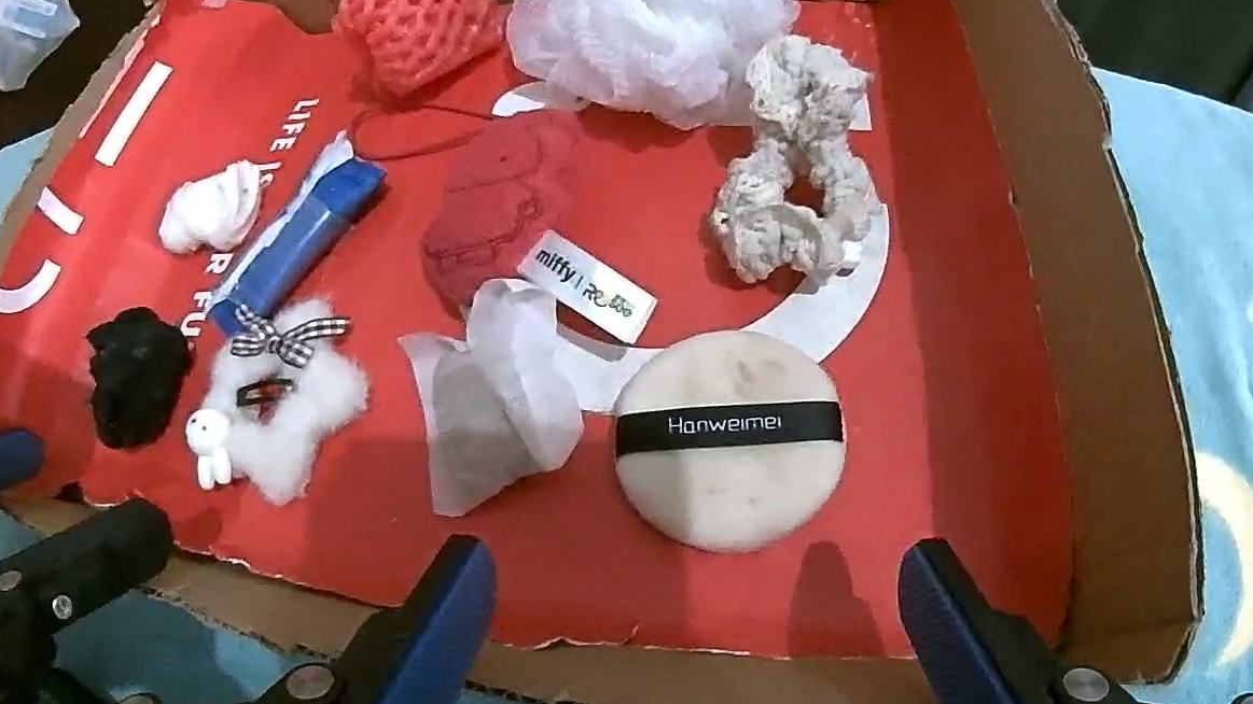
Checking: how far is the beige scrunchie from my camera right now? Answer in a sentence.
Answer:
Judging by eye, the beige scrunchie is 187 millimetres from the camera.
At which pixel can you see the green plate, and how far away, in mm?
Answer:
The camera can't see the green plate from here.
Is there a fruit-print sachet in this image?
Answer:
nope
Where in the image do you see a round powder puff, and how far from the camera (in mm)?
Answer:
x=733, y=442, 149 millimetres
